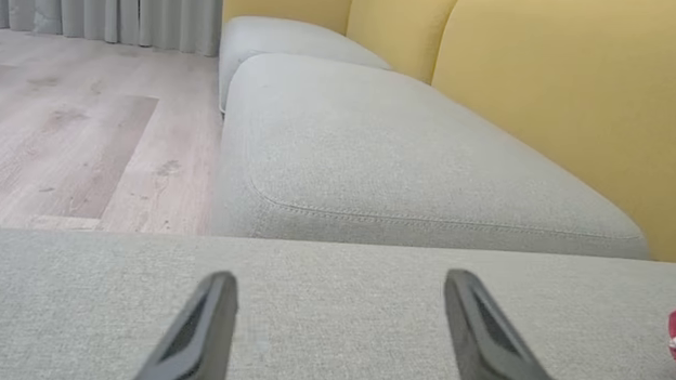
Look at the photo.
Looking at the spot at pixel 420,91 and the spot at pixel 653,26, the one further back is the spot at pixel 420,91.
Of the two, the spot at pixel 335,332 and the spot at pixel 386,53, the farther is the spot at pixel 386,53.
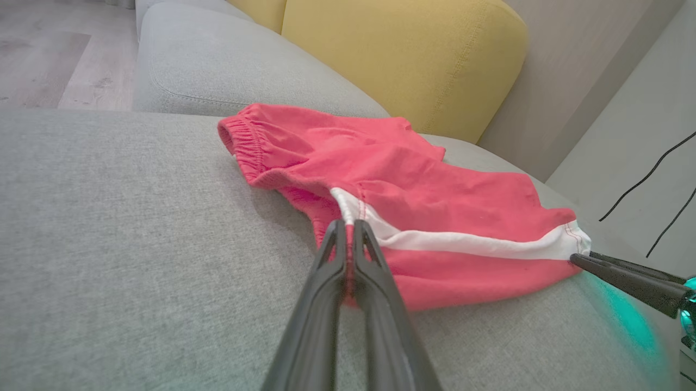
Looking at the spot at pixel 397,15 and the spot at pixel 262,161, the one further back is the spot at pixel 397,15.
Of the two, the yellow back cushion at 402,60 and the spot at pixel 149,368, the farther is the yellow back cushion at 402,60.
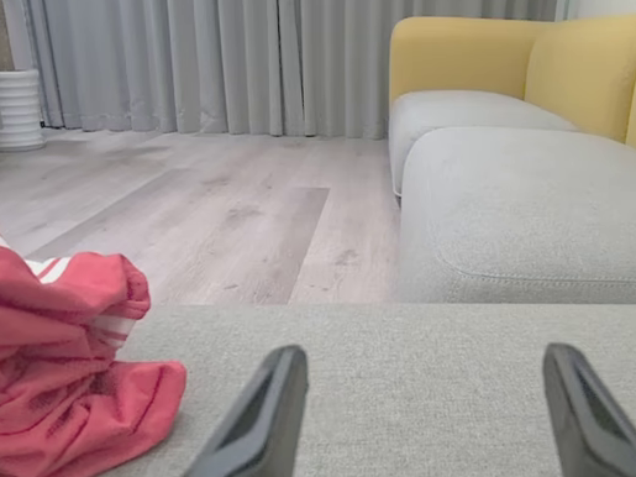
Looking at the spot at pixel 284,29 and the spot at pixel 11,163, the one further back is the spot at pixel 284,29.
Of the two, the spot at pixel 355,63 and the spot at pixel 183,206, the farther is the spot at pixel 355,63.
